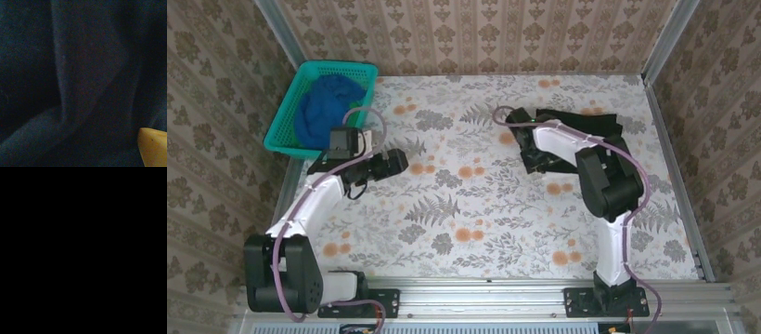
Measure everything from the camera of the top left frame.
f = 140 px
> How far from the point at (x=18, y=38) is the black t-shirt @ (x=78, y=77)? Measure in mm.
Around 37 mm, point to point.
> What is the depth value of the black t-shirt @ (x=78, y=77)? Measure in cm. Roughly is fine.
Around 7 cm.
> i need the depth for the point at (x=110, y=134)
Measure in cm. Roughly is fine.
Its depth is about 9 cm.
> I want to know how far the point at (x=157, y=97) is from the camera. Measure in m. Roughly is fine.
Somewhere near 0.10 m.
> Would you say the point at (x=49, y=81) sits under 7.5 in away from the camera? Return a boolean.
true
